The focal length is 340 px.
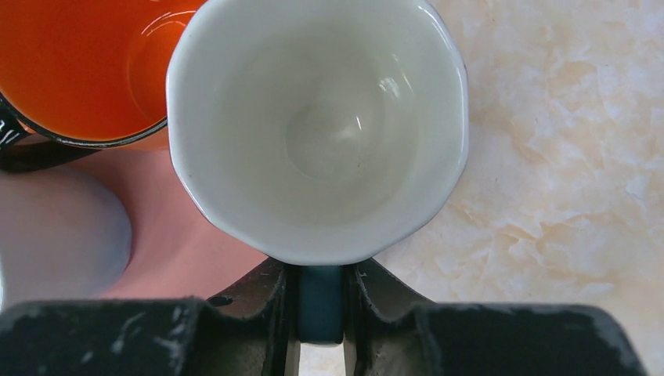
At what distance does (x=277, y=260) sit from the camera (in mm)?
103

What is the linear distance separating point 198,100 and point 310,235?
1.94 inches

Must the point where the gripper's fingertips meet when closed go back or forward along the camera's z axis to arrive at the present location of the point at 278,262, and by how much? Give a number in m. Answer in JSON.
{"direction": "back", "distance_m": 0.047}

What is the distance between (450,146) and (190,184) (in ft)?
0.24

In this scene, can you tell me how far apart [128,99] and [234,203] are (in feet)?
0.45

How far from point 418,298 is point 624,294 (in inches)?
8.46

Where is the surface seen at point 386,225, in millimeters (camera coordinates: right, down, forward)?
(15, 10, 96)

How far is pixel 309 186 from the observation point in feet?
0.39

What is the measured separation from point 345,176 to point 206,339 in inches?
3.69

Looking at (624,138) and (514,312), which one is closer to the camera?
(514,312)

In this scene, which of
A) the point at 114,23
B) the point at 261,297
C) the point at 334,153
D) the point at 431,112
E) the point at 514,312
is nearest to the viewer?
the point at 514,312

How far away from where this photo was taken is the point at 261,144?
0.377ft

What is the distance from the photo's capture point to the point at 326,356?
21.5cm

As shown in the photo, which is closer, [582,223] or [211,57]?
[211,57]

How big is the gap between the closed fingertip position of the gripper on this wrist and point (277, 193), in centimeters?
4.6

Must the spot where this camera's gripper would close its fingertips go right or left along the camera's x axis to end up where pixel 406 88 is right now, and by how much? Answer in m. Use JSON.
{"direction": "right", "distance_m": 0.027}

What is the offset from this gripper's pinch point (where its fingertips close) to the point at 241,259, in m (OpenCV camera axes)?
(-0.052, 0.022, 0.059)

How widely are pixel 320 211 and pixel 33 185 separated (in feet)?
0.44

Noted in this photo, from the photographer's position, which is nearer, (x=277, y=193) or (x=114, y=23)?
(x=277, y=193)

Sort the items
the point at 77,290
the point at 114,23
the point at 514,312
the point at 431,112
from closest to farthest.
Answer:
1. the point at 514,312
2. the point at 431,112
3. the point at 77,290
4. the point at 114,23

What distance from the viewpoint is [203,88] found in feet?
0.31

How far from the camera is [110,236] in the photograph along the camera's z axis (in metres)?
0.18

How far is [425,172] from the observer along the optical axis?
0.10m

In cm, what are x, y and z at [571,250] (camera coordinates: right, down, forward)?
(14.9, 3.7, 20.9)

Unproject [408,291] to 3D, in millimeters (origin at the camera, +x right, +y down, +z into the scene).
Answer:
(19, 25, 82)

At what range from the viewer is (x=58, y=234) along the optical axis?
5.70 inches

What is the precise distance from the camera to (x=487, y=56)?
201mm
